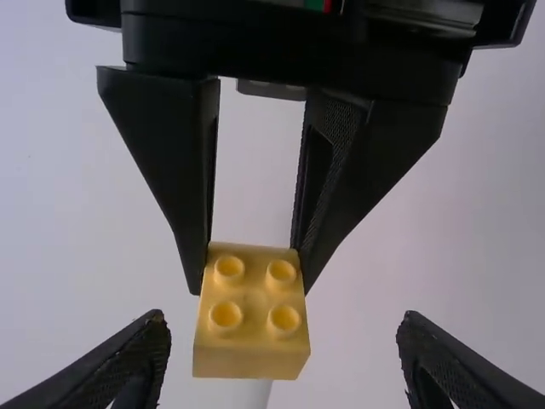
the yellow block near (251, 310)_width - 0.030 m.
